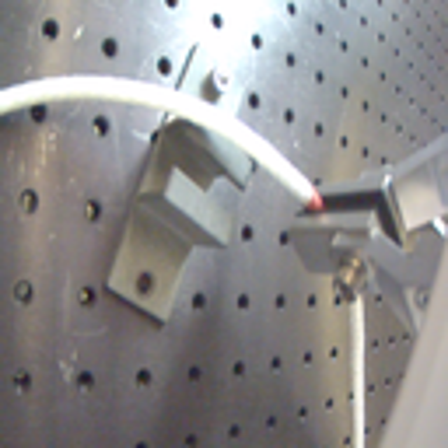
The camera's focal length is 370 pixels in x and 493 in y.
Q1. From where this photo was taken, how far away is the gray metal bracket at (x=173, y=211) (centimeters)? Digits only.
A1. 12.1

